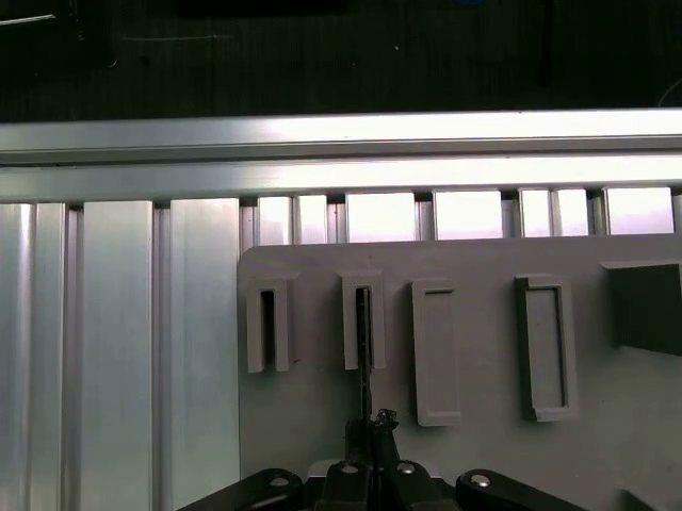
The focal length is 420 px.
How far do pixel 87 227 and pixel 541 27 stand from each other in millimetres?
1183

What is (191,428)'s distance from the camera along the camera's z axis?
0.183 m

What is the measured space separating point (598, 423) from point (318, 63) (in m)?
1.014

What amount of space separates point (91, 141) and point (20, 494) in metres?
0.158

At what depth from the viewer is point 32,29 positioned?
1.020 meters

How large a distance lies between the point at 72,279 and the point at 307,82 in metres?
0.934

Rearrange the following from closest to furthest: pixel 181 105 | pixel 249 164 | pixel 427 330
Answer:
pixel 427 330 → pixel 249 164 → pixel 181 105

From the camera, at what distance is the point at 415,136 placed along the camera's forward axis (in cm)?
19.2

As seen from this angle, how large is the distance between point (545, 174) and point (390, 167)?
0.071 metres

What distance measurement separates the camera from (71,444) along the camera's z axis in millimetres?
184

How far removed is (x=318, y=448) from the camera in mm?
178

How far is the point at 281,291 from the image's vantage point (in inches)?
6.32

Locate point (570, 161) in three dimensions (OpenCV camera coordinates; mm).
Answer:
(107, -46, 193)

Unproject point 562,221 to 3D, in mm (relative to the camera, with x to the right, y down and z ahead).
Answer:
(101, -18, 191)

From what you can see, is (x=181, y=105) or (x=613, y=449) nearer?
(x=613, y=449)

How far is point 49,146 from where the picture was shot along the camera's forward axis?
0.618 ft

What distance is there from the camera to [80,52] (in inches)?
40.03

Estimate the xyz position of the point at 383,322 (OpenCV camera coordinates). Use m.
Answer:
(0.017, 0.024, 0.164)

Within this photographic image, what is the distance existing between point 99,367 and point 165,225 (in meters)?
0.069

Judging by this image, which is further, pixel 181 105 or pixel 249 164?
pixel 181 105

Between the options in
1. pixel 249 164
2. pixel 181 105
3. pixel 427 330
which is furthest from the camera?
pixel 181 105

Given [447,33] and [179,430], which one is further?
[447,33]

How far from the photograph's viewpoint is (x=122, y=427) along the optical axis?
0.600 feet
